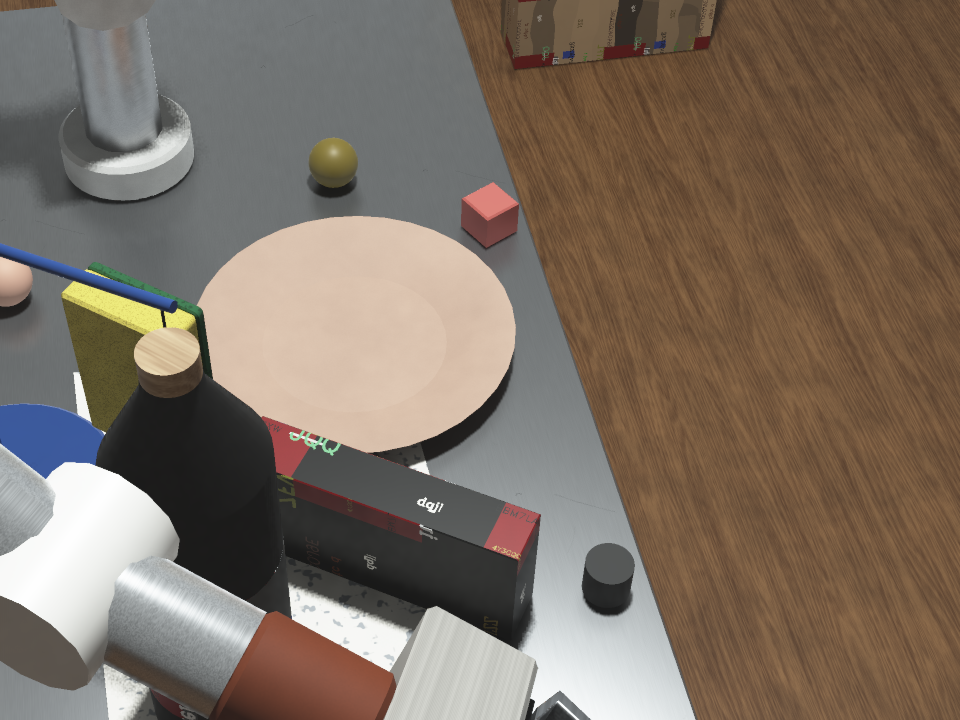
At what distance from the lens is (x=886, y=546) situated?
1880 millimetres

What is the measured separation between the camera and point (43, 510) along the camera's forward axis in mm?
553

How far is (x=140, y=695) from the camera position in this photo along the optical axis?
945mm

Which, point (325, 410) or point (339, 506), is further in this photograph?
point (325, 410)

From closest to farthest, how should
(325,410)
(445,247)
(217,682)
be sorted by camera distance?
(217,682) → (325,410) → (445,247)

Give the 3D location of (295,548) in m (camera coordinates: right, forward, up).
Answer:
(-0.119, 1.004, -0.122)

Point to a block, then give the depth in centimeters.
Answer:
[489,214], 119.6 centimeters

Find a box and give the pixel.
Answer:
[404,531]

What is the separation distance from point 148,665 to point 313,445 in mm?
416

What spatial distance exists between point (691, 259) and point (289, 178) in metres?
1.042

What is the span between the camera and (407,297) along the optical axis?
3.842 ft

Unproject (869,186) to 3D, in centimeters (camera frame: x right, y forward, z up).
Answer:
(58.1, 231.7, 25.9)

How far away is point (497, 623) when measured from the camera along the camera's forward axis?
97.0cm

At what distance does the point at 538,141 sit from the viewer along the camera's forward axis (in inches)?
92.95

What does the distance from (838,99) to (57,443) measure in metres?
1.704

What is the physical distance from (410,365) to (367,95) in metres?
0.317

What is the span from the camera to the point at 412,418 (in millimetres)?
1082

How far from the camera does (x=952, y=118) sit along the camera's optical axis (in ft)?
7.974

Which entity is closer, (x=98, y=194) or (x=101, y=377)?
(x=101, y=377)
